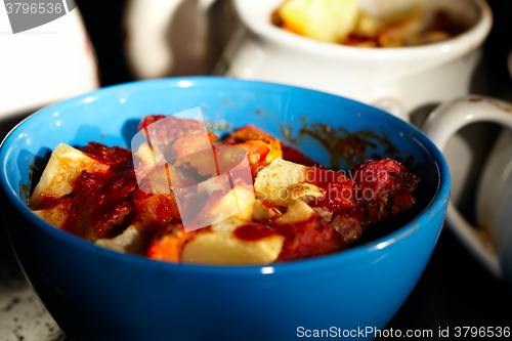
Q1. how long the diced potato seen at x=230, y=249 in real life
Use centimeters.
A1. 2.9 centimeters

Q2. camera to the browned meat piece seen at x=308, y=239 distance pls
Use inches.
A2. 7.4 inches

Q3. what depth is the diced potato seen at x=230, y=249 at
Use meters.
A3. 0.179 meters

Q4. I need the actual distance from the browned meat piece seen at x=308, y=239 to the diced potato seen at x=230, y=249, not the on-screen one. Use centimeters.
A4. 2.6 centimeters

